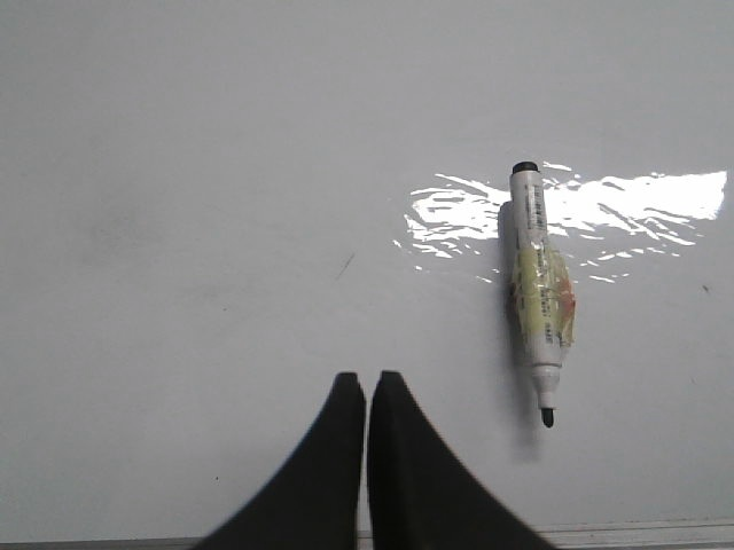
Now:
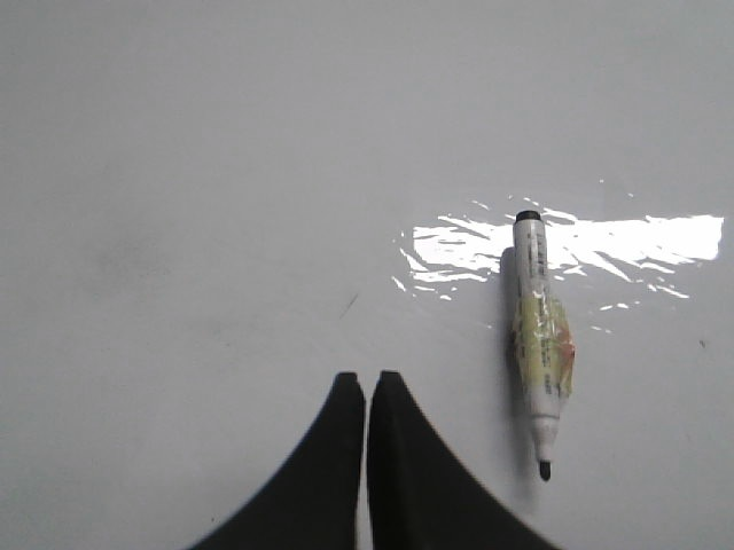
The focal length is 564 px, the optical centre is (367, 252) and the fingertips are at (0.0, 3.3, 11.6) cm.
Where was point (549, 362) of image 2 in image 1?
[549, 312]
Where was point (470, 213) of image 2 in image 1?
[467, 170]
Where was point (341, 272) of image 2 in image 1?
[336, 233]
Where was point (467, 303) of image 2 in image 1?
[465, 258]
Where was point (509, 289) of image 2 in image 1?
[508, 243]
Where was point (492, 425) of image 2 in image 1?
[493, 376]
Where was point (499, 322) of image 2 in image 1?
[498, 276]
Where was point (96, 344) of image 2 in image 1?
[93, 314]
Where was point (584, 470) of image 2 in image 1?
[587, 415]
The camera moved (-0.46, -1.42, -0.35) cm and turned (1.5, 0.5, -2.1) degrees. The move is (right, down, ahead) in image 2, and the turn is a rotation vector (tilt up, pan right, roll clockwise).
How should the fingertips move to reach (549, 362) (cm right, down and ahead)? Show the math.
In image 1: (549, 312)
Lens distortion: small
With the camera's turn undone = (549, 312) rotated by (-1.5, -0.5, 2.1) degrees = (542, 333)
Shift in y = 333 - 362 = -29 px
Pixels from centre = 333 - 252 = 81 px
Depth = (focal length * move down - pixels from centre * move ahead) / shift = (564 * (-1.42) - 81 * (-0.35)) / (-29) = (-800.88 - (-28.35)) / (-29) = -772.53 / (-29) = 26.6 cm
Right of the camera = (x - centre x) * depth / focal length = (549 - 367) * 26.6 / 564 = 8.6 cm
Down from the camera = (y - centre y) * depth / focal length = (362 - 252) * 26.6 / 564 = 5.2 cm
Offset = (right, down, depth) - fingertips = (8.6, 5.2, 26.6) - (0.0, 3.3, 11.6) = (8.6, 1.9, 15.0) cm
Between the fingers? no
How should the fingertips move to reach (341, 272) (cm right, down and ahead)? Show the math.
In image 1: (336, 233)
Lens distortion: small
With the camera's turn undone = (336, 233) rotated by (-1.5, -0.5, 2.1) degrees = (332, 247)
Shift in y = 247 - 272 = -25 px
Pixels from centre = 247 - 252 = -5 px
Depth = (focal length * move down - pixels from centre * move ahead) / shift = (564 * (-1.42) - (-5) * (-0.35)) / (-25) = (-800.88 - 1.75) / (-25) = -802.63 / (-25) = 32.1 cm
Right of the camera = (x - centre x) * depth / focal length = (341 - 367) * 32.1 / 564 = -1.5 cm
Down from the camera = (y - centre y) * depth / focal length = (272 - 252) * 32.1 / 564 = 1.1 cm
Offset = (right, down, depth) - fingertips = (-1.5, 1.1, 32.1) - (0.0, 3.3, 11.6) = (-1.5, -2.2, 20.5) cm
Between the fingers? no
